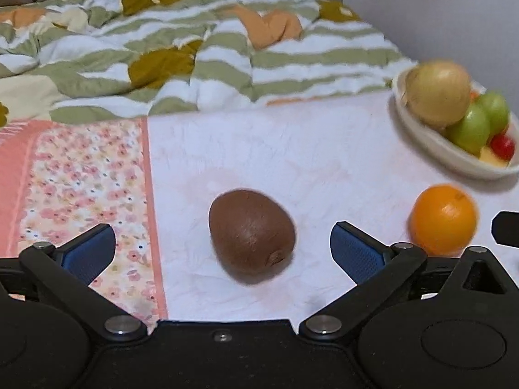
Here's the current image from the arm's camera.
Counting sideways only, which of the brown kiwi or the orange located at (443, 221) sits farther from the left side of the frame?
The orange
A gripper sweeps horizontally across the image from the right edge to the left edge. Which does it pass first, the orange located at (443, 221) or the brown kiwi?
The orange
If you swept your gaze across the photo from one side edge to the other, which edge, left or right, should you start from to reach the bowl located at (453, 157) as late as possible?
Left
